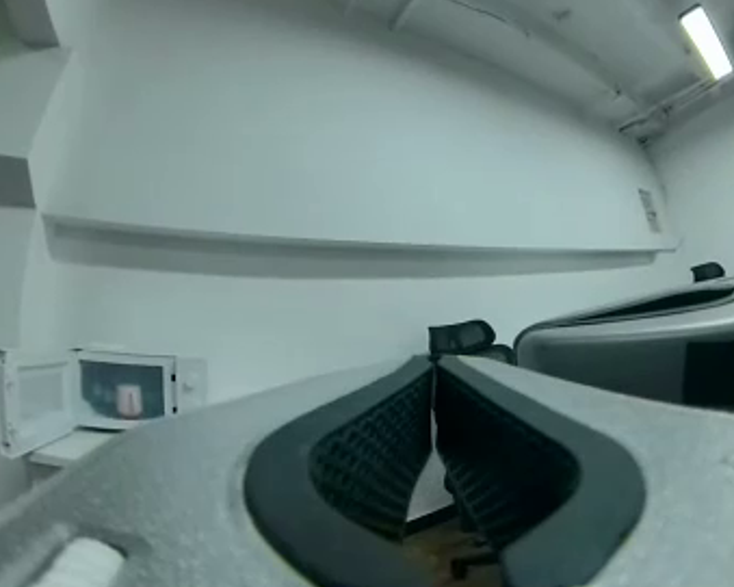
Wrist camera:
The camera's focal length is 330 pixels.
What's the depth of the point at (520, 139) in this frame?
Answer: 208.5 cm
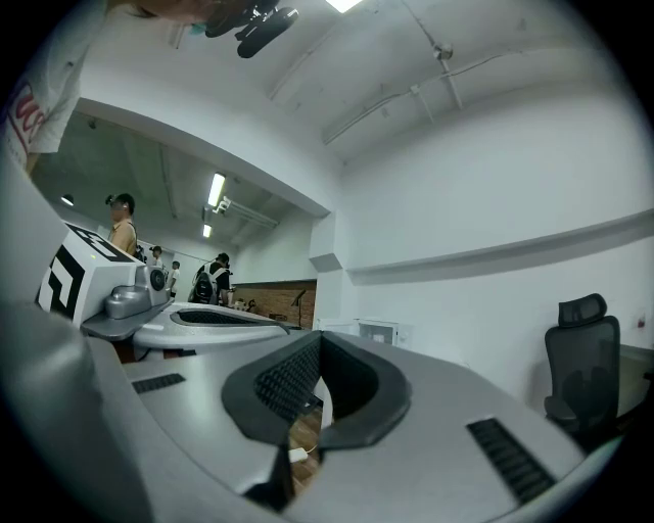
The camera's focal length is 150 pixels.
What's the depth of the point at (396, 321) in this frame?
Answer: 119.7 cm
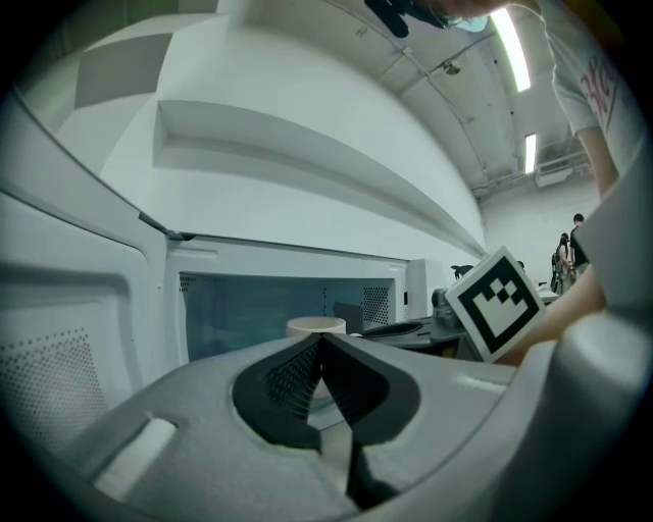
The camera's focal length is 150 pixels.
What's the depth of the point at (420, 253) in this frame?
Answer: 96.0 cm
